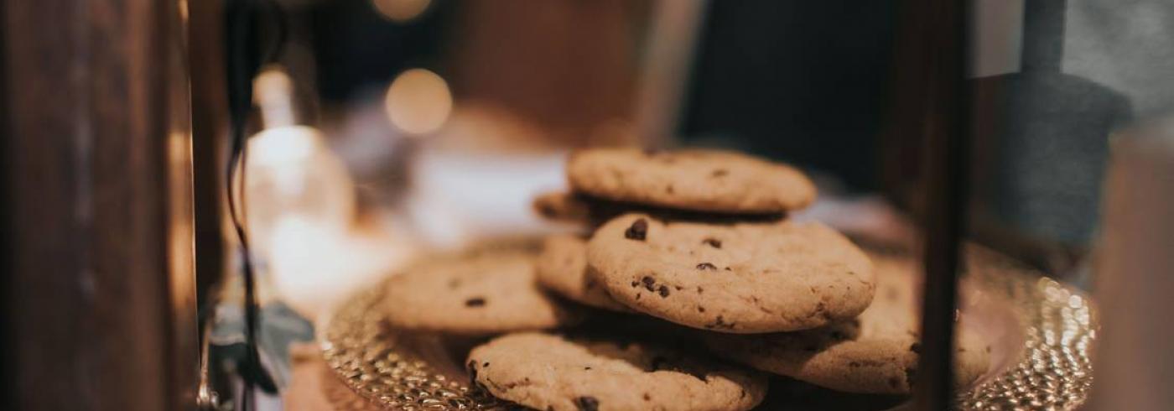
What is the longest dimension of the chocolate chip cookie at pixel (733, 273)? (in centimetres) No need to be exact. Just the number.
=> 8
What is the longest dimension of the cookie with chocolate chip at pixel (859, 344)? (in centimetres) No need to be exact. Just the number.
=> 8
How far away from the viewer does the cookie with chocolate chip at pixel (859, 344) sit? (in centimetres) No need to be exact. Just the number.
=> 35
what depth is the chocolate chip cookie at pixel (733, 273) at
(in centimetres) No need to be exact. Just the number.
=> 34
